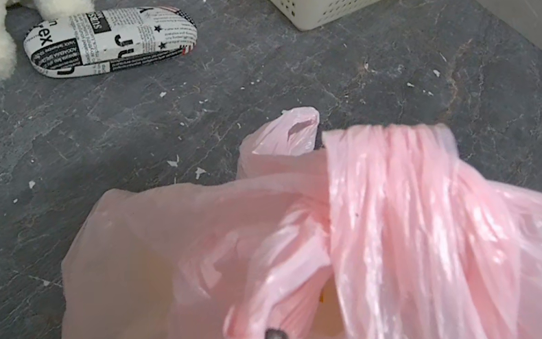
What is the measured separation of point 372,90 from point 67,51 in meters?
0.32

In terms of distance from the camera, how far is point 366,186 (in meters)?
0.10

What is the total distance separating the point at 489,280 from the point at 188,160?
1.086 feet

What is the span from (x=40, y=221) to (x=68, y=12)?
20.3 centimetres

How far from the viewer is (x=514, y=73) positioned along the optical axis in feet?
1.90

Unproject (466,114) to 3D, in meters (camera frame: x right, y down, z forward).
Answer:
(0.218, -0.061, 0.516)

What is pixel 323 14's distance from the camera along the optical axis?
506 millimetres

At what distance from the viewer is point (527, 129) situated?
0.53 m

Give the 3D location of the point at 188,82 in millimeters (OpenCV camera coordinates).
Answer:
(-84, -85, 455)

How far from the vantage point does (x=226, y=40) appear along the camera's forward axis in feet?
1.64

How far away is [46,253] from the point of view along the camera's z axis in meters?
0.34

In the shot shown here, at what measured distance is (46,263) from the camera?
1.107ft

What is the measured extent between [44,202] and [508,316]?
34.4 centimetres

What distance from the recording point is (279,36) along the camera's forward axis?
20.62 inches

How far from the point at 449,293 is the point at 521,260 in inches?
0.93

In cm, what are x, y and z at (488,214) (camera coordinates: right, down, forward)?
(4.6, 0.8, 10.0)

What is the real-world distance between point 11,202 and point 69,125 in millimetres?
78

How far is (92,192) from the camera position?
0.37 m
